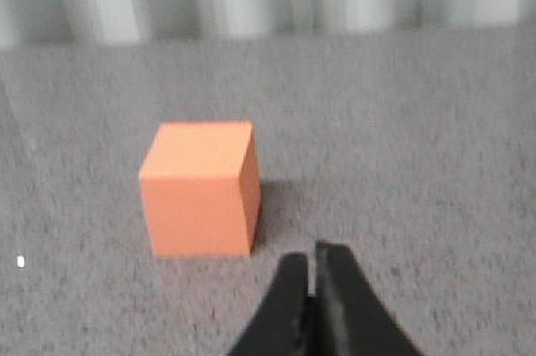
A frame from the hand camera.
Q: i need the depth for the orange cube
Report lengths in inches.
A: The orange cube sits about 16.2 inches away.
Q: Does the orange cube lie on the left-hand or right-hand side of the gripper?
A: Left, no doubt.
